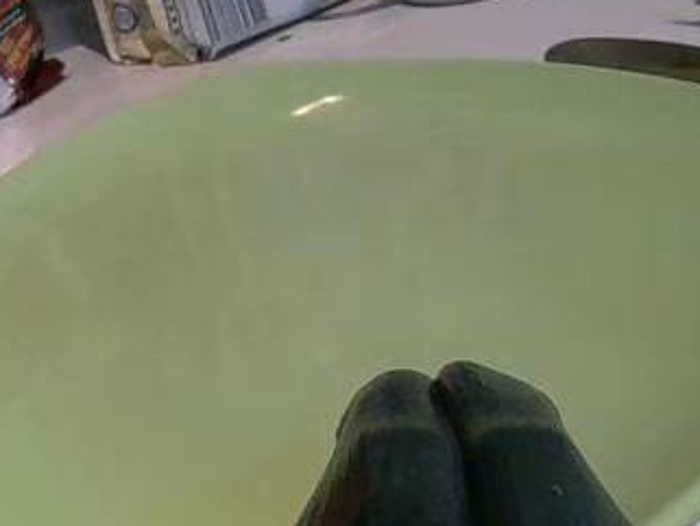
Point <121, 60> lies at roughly 42 cm from the camera.
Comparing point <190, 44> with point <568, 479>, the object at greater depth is point <190, 44>.
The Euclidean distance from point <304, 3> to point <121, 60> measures 9 cm.
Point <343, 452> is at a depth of 8 cm.
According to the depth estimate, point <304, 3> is 40 cm from the camera.
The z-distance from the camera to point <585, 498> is 7 cm.
